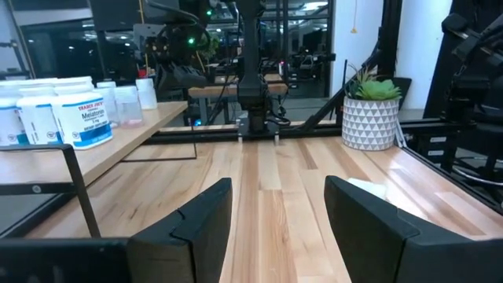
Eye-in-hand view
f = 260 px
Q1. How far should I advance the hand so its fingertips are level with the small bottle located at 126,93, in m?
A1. Looks like 0.288 metres.

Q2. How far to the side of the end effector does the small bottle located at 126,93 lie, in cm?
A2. Roughly 20.3 centimetres left.

